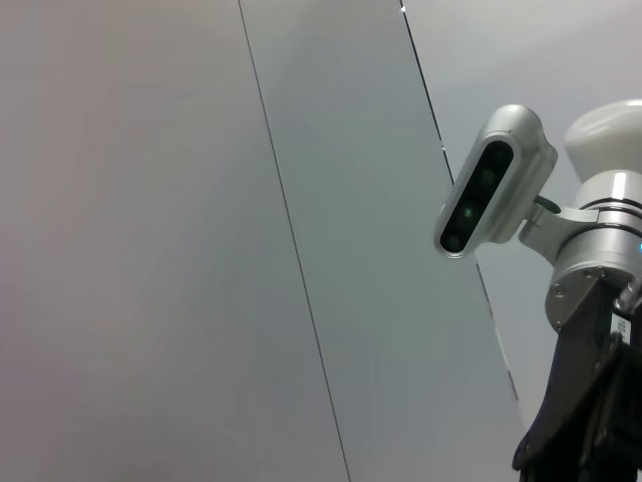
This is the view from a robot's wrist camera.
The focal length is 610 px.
- Give an estimate of the distance between the point at (368,32) and the point at (640,29). Report lengths in mm.
= 359
- Need the farther of the point at (451,453) and the point at (368,32) from the camera.
= point at (368,32)
- How far into the scene is the point at (362,57), counting from the camera? Report lengths in mm.
= 875
- what depth is the point at (191,305) at
Report lengths in mm.
= 525
- What's the distance to the point at (545,89) from the camera position? Report lengths in mm.
= 868
- Estimate, in the real 3D scene, the distance from the point at (451,453) to the point at (191,305). Report lengths in mm.
= 401
- Estimate depth: the point at (466,380). Report lengths in mm.
= 821
